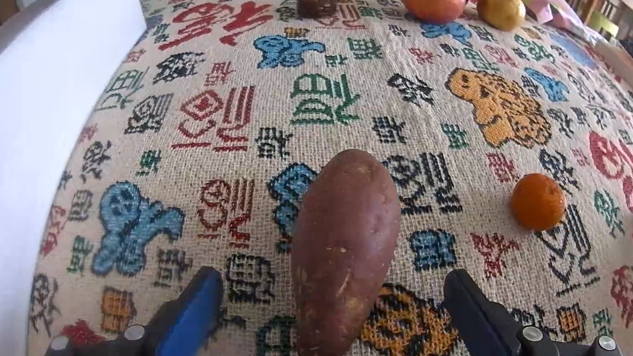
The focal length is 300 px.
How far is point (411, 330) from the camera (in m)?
0.112
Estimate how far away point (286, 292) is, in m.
0.120
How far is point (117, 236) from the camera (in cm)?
12.7
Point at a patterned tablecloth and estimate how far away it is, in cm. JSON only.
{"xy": [335, 86], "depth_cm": 19.8}
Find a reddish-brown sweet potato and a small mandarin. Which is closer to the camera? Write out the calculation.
Reddish-brown sweet potato: pixel (345, 255), depth ≈ 8.9 cm
Small mandarin: pixel (537, 201), depth ≈ 12.7 cm
Compare the depths: 8.9 < 12.7
Answer: reddish-brown sweet potato
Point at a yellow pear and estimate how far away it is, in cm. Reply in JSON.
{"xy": [501, 8], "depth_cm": 27.0}
